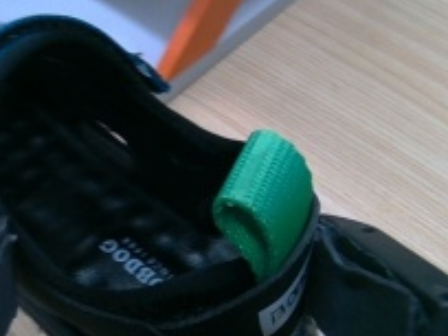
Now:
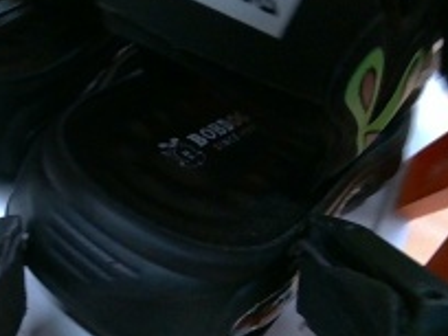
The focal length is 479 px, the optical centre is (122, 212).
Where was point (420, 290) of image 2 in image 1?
on the gripper
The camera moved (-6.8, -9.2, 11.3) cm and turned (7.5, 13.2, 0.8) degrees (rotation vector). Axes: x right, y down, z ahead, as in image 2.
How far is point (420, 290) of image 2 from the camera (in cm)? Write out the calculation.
Same point in image 1: it moves with the camera, so can't triangulate
Depth by eye: about 6.6 cm
